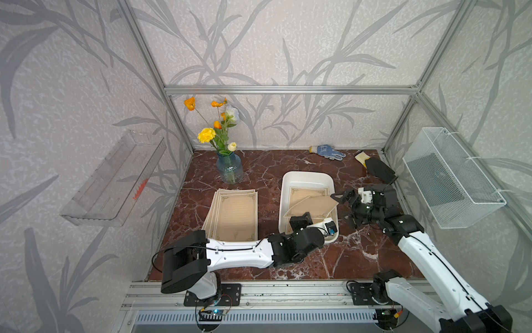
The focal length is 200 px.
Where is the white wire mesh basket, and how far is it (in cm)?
(468, 199), 59.8 cm
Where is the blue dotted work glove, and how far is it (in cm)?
(324, 150), 120.3 cm
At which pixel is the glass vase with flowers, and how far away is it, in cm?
(230, 169), 99.7 cm
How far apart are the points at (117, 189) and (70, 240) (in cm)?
20.4
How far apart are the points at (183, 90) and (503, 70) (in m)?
1.18
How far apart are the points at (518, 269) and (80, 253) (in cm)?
125.7
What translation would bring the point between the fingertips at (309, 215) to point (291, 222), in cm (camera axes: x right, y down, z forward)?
-7.2, 0.3, -8.8
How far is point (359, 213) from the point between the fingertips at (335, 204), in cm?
11.6
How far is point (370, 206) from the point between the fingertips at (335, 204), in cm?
14.5
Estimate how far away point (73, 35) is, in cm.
56.2
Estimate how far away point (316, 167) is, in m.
1.15
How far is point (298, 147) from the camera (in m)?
1.27
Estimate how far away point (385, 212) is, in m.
0.59
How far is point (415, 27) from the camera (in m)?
0.79
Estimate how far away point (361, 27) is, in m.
0.79
